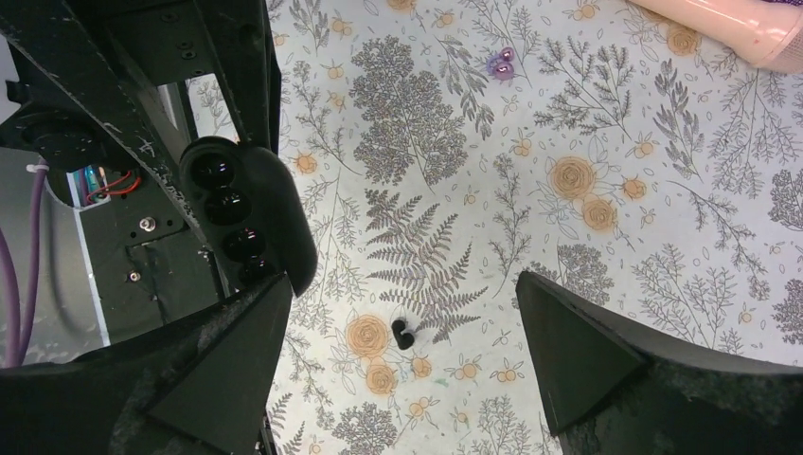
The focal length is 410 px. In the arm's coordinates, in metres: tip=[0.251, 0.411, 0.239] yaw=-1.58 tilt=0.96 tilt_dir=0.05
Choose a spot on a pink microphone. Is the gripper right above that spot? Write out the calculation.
Pink microphone: at (757, 26)
Where the gripper would land: (427, 272)
Offset right in the image ~ 0.270 m
Offset up in the image ~ 0.198 m
Image right, in the arm's axes = (cos(yaw), sin(yaw)) = (cos(-1.58), sin(-1.58)) = (-0.009, -1.000)
Image up, in the arm's axes = (-sin(yaw), cos(yaw)) = (1.000, -0.009)
Move = offset right * image right + offset up * image up = 0.270 * (-0.009, -1.000) + 0.198 * (1.000, -0.009) = (0.196, -0.272) m
Target = tip + move = (0.251, 0.411) + (0.196, -0.272) = (0.447, 0.139) m
Length of the move = sqrt(0.196**2 + (-0.272)**2) = 0.335 m
Lined up (within 0.02 m)? 0.335 >= 0.02, so no
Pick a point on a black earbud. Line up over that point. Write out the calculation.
Black earbud: at (405, 338)
Where the gripper would land: (427, 272)
Offset right in the image ~ -0.018 m
Offset up in the image ~ -0.059 m
Image right, in the arm's axes = (cos(yaw), sin(yaw)) = (cos(-1.58), sin(-1.58)) = (-0.009, -1.000)
Image up, in the arm's axes = (-sin(yaw), cos(yaw)) = (1.000, -0.009)
Move = offset right * image right + offset up * image up = -0.018 * (-0.009, -1.000) + (-0.059) * (1.000, -0.009) = (-0.059, 0.019) m
Target = tip + move = (0.251, 0.411) + (-0.059, 0.019) = (0.192, 0.430) m
Length of the move = sqrt((-0.059)**2 + 0.019**2) = 0.062 m
Lined up already (within 0.02 m)? 0.062 >= 0.02, so no
